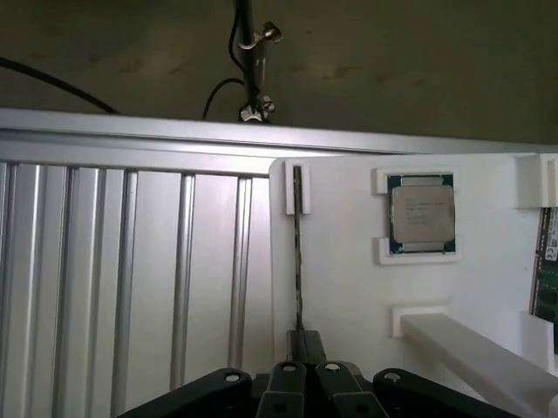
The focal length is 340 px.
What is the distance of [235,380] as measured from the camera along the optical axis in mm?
99

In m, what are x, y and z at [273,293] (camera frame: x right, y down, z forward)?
(-0.003, 0.055, 0.235)

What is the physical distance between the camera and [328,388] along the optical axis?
96mm

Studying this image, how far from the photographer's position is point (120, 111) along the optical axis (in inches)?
42.67

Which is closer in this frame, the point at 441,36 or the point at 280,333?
the point at 280,333

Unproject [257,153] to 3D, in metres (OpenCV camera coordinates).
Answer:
(-0.015, -0.042, 0.243)

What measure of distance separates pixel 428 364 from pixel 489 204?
120 mm

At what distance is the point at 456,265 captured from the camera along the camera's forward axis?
9.31 inches

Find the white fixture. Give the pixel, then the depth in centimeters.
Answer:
(349, 287), 23.4 centimeters

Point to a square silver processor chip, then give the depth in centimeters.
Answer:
(420, 214), 22.3 centimeters

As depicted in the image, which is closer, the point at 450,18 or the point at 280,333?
the point at 280,333

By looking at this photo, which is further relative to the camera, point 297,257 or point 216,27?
point 216,27

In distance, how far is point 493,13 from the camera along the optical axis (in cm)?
116.5

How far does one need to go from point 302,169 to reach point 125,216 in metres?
0.129

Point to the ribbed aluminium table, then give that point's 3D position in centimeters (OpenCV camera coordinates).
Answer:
(132, 279), at (-10.2, 4.6, 23.8)

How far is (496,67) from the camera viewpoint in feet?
3.789

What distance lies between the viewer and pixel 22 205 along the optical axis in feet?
0.767

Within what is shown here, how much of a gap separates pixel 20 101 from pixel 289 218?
1.220 metres

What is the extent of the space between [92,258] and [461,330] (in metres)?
0.239

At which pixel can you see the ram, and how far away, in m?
(297, 252), 0.225 m

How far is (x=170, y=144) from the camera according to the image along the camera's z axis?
24.1 centimetres
